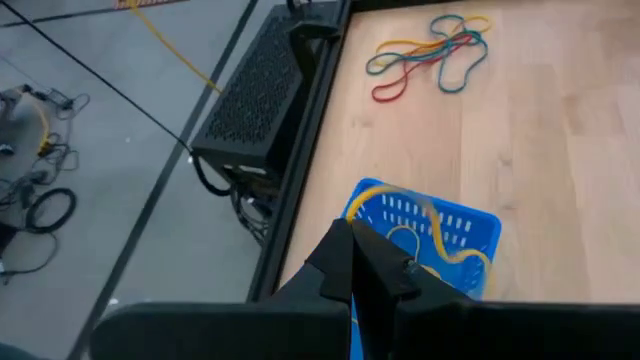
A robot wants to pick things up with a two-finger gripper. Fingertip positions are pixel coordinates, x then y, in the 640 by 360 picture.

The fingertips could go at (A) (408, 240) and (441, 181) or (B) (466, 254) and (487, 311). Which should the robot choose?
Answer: A

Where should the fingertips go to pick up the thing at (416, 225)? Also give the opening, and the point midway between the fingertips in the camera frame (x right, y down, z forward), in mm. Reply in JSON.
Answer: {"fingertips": [[424, 264], [449, 191]], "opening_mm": 69, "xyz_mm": [95, 36, 268]}

